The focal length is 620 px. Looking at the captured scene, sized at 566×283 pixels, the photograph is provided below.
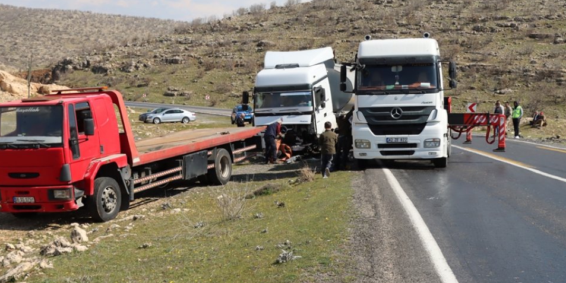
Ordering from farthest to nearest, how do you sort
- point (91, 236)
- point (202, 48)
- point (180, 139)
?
point (202, 48) > point (180, 139) > point (91, 236)

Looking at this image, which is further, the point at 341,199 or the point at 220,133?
the point at 220,133

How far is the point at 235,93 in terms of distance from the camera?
62762 mm

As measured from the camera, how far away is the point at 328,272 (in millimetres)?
6798

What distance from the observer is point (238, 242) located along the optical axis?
960cm

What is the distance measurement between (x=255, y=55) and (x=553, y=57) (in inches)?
1223

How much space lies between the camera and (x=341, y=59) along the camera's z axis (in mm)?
58766

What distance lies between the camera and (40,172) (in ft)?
40.6

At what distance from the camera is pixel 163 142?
1785 cm

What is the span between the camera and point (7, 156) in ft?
40.8

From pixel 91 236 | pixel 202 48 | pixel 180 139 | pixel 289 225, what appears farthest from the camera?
pixel 202 48

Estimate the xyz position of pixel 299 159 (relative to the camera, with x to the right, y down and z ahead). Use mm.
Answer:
(578, 622, 21717)

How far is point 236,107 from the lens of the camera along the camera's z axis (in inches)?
1681

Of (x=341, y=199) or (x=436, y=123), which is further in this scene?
(x=436, y=123)

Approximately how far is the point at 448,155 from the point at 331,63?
670cm

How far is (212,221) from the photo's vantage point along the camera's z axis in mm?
12397

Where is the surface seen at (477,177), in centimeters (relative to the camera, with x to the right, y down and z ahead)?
(460, 85, 1485)

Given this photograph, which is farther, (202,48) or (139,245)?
(202,48)

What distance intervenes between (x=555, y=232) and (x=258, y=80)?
1405cm

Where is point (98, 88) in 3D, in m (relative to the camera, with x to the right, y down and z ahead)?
(-4.26, -1.22, 14.28)

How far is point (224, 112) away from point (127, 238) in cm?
4297

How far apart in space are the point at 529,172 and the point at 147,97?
54.0 meters

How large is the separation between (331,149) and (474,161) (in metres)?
5.04
